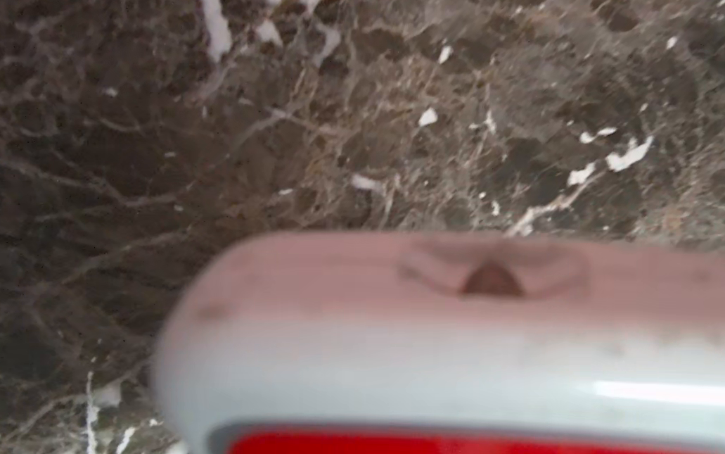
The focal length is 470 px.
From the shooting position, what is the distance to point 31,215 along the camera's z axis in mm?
149

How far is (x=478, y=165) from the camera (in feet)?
0.53

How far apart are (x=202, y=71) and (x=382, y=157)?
55mm

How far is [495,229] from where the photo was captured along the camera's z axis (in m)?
0.16

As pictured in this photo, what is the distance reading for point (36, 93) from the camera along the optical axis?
148 millimetres

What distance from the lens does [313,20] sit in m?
0.15

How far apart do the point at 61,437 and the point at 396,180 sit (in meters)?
0.12

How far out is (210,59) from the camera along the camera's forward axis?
15.1cm

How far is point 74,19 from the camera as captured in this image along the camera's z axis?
14.7 cm

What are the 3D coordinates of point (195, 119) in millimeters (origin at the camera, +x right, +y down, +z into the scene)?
(-46, -28, 152)

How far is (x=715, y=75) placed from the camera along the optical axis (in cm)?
16.6

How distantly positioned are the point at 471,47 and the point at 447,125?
2.6 centimetres

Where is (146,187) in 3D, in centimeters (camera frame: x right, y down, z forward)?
(-5.9, -1.0, 15.2)

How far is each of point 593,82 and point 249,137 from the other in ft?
0.39

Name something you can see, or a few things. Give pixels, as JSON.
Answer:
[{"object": "remote control", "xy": [491, 360]}]
